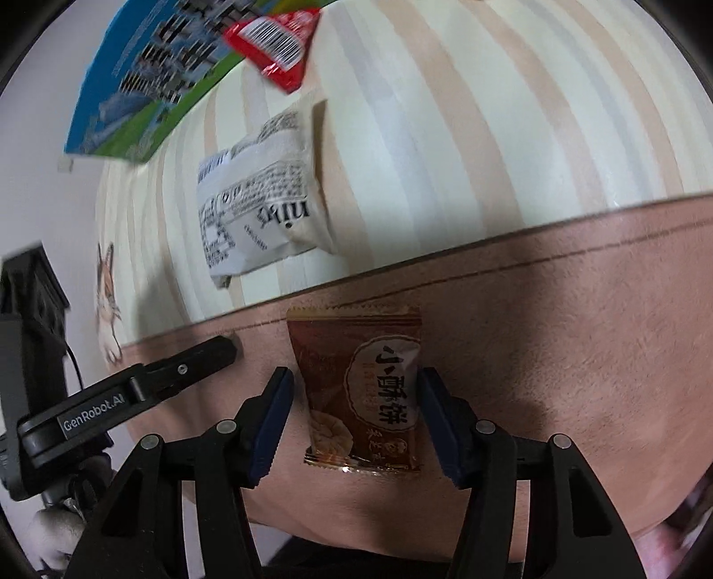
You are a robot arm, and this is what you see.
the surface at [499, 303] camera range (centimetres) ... 10
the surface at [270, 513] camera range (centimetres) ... 19
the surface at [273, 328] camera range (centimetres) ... 14
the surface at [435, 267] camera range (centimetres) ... 10
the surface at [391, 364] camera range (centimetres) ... 10
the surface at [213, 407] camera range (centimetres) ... 18
